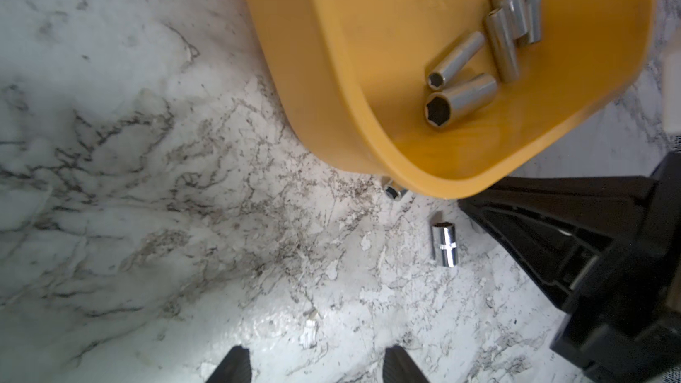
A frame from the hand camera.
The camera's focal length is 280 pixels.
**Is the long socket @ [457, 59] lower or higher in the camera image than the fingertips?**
Higher

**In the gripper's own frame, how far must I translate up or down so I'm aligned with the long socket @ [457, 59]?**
0.084 meters up

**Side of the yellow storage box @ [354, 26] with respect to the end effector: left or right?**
Right

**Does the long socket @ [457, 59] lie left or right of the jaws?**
Right

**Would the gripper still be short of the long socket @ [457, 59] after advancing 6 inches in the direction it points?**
No

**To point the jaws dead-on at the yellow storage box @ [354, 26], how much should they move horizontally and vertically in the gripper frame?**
0.022 meters to the right and 0.098 meters up

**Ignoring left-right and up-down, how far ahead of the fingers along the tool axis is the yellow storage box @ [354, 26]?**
0.097 meters

